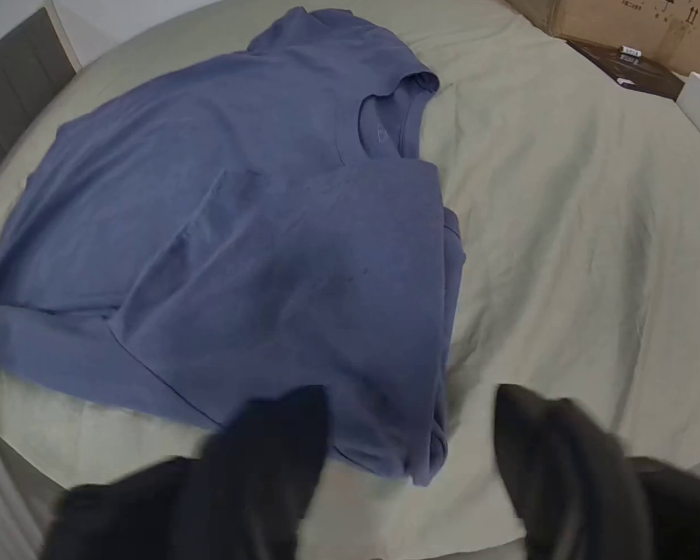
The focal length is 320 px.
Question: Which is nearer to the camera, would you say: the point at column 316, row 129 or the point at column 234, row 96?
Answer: That would be the point at column 316, row 129.

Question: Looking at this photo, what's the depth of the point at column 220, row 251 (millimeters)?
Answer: Estimated at 204 mm.

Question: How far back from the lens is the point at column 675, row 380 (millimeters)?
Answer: The camera is 123 mm from the point at column 675, row 380.

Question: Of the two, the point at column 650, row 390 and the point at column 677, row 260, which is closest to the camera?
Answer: Should be the point at column 650, row 390.

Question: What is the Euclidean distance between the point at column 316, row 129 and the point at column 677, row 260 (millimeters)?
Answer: Roughly 320 mm in a straight line.

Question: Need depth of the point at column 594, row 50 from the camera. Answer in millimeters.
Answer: Roughly 316 mm.

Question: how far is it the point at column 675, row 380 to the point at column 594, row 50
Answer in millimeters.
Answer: The distance is about 515 mm.

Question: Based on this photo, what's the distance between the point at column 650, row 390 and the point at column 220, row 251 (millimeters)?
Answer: I get 288 mm.

